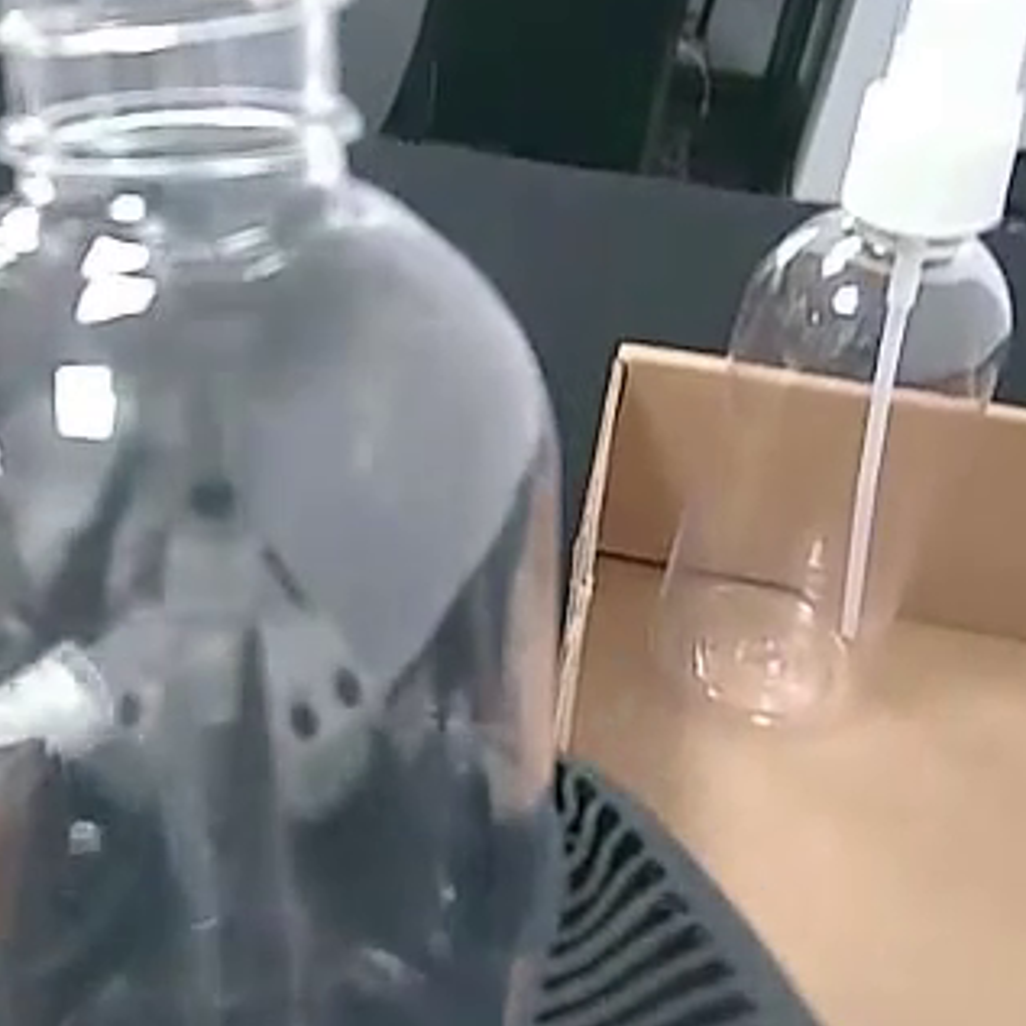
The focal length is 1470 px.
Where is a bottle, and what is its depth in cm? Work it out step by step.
Pixel: (875, 318)
Opposite edges: (765, 263), (1002, 367)
Span in pixels = sqrt((1002 - 765)^2 + (367 - 263)^2) = 259 px
Physical span ≈ 4.7 cm
Depth = focal length * physical span / span in pixels = 1470 * 4.7 / 259 = 26.7 cm
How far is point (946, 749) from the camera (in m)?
0.307
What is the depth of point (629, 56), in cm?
165.9
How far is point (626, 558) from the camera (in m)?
0.347
